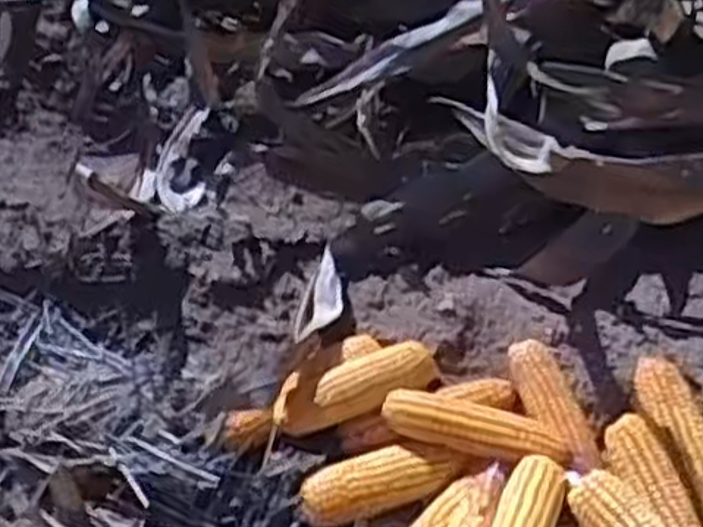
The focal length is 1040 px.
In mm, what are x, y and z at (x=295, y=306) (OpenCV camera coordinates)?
(-61, 47, 1146)

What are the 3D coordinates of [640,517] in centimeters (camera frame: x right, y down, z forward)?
(23.2, 20.4, 83.9)

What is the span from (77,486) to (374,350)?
1.057ft

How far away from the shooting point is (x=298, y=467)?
100.7cm

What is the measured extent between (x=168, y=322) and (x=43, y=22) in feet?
2.507

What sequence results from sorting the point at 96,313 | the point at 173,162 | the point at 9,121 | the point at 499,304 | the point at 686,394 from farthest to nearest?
the point at 9,121
the point at 173,162
the point at 96,313
the point at 499,304
the point at 686,394

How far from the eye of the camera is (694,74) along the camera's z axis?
108.3 cm

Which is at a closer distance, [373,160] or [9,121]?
[373,160]

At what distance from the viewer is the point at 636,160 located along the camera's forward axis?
1011 mm

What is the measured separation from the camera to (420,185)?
1.179 metres

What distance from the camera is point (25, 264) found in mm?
1221

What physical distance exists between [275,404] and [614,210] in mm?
387

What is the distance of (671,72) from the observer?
1.075 meters

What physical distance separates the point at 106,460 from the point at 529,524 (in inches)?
16.53

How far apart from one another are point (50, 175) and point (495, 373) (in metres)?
0.659

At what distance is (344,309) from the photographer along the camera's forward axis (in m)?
1.112

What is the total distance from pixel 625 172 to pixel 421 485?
14.09 inches

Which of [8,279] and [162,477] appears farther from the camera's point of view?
[8,279]

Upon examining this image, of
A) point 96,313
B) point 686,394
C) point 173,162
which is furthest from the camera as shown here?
point 173,162

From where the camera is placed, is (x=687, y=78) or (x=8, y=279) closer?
(x=687, y=78)

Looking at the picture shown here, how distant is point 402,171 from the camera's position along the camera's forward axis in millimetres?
1201

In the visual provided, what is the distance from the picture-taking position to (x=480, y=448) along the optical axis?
0.956m

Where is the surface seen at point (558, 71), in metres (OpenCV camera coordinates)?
(0.208, -0.193, 1.044)
